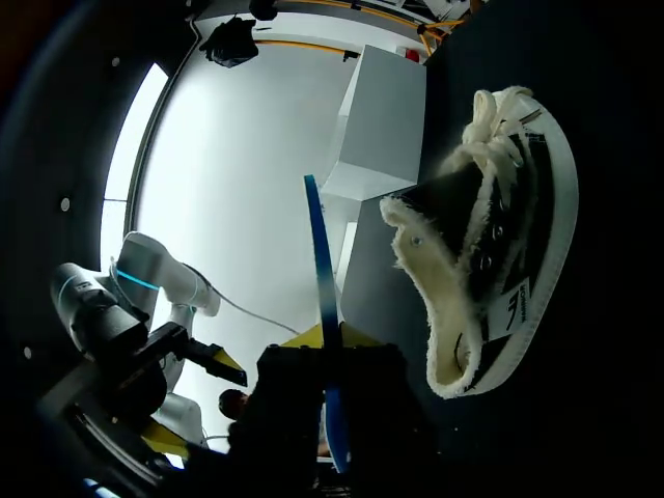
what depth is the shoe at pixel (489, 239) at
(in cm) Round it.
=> Close to 8 cm.
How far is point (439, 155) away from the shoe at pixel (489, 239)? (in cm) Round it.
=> roughly 26 cm
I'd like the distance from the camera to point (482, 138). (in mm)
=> Roughly 98 mm from the viewpoint.
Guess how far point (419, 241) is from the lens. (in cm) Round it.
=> Close to 16 cm.
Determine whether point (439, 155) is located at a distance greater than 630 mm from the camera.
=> No.
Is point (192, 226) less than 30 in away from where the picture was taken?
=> No.
